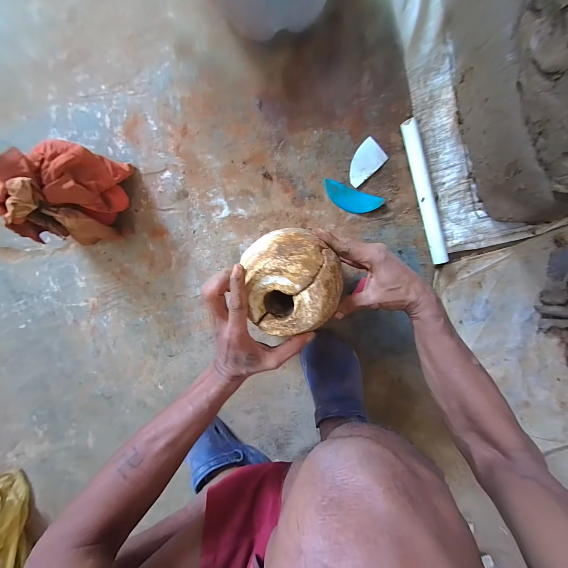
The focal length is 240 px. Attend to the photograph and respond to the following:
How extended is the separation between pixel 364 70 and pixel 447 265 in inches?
15.61

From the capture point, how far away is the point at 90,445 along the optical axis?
565 mm

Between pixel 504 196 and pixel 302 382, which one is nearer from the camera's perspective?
pixel 504 196

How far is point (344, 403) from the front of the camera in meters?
0.455

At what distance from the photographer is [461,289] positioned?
0.483m

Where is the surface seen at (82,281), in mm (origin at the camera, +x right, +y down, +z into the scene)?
(-430, -5, 517)

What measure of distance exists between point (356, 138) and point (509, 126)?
224 mm

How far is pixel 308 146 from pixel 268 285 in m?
0.333

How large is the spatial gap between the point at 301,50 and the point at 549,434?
2.953ft

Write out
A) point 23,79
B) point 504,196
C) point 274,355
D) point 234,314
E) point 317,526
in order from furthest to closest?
point 23,79 > point 504,196 > point 274,355 > point 234,314 > point 317,526

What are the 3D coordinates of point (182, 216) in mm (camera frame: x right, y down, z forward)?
(-206, -137, 490)

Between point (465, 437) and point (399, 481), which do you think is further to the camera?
point (465, 437)

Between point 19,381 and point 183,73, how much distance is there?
73.5cm

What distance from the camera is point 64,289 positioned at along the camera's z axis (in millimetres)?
519

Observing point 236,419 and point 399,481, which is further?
point 236,419

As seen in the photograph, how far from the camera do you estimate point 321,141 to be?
46.2 cm

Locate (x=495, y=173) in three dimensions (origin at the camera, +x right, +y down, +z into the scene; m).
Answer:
(0.344, -0.180, 0.394)

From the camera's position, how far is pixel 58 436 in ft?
1.847

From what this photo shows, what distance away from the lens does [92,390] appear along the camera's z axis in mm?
543

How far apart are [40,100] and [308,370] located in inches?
28.76

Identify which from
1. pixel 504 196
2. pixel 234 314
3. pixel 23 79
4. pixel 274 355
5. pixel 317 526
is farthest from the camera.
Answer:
pixel 23 79

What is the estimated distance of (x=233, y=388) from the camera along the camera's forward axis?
325 millimetres

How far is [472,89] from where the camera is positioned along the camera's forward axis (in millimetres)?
390
